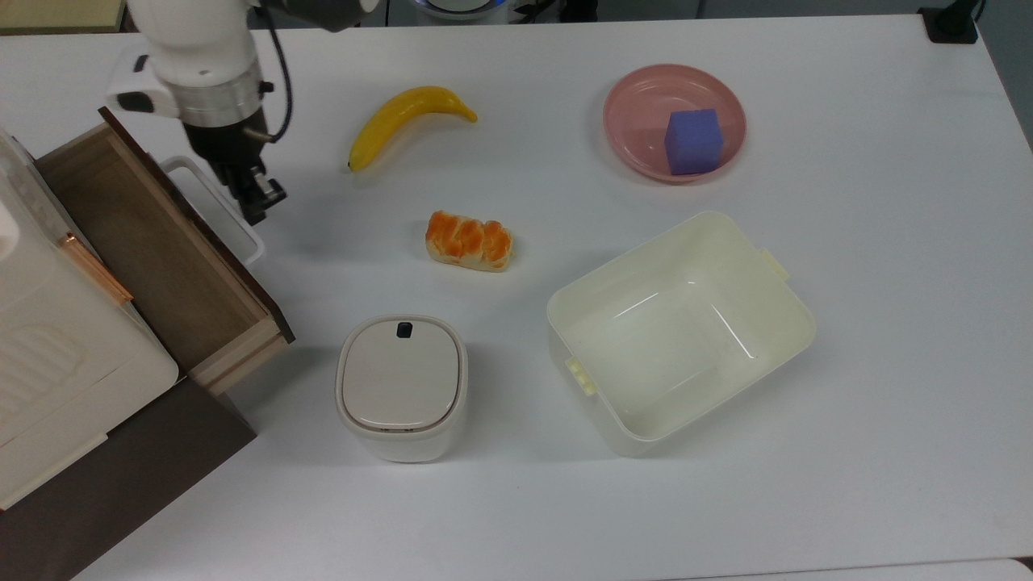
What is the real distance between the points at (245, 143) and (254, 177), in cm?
4.6
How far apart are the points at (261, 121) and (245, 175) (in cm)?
5.9
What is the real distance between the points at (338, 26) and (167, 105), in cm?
16.2
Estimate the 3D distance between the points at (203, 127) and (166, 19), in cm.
12.6
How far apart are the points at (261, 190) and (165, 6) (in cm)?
21.8
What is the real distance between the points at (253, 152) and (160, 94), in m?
0.101
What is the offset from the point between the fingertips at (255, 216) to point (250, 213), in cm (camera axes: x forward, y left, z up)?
-2.1, -0.2, 0.1
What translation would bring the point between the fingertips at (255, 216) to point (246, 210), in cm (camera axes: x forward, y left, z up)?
-2.9, -0.1, 0.4
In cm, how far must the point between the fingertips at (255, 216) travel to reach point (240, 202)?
3.4
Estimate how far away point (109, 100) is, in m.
0.622
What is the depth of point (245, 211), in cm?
78.9
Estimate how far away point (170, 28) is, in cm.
54.5
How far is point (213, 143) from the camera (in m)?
0.660
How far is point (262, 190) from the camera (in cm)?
71.8
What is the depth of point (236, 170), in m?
0.715
